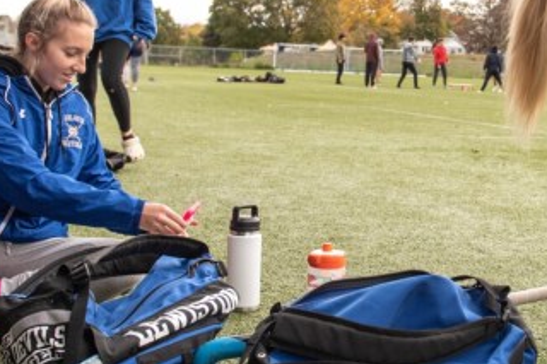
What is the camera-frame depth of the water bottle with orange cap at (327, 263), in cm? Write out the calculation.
Edge pixels: (325, 242), (325, 283)
Physical size across the view ≈ 15.6 cm
Size in pixels = 283 - 242 = 41 px
Focal length ≈ 980 px
Distance = focal length * physical size / size in pixels = 980 * 15.6 / 41 = 372.9 cm
